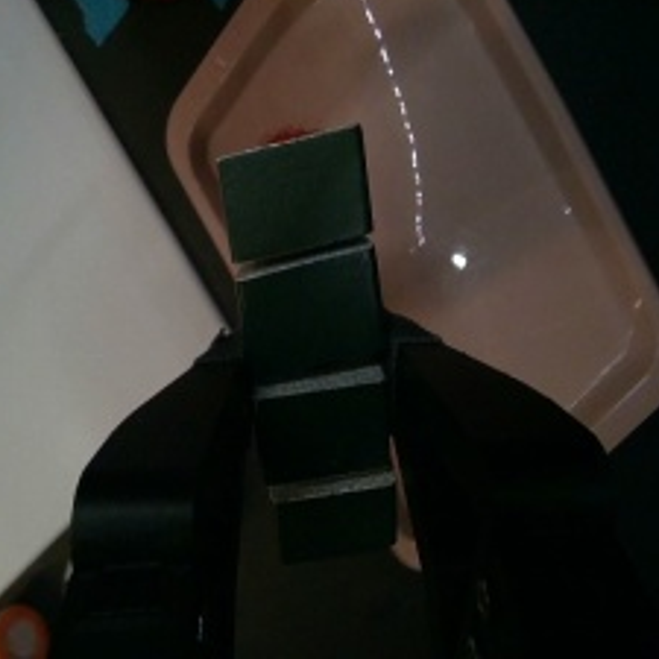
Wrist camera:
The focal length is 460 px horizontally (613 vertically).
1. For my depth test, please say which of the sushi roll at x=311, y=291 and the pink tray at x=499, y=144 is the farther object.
The pink tray
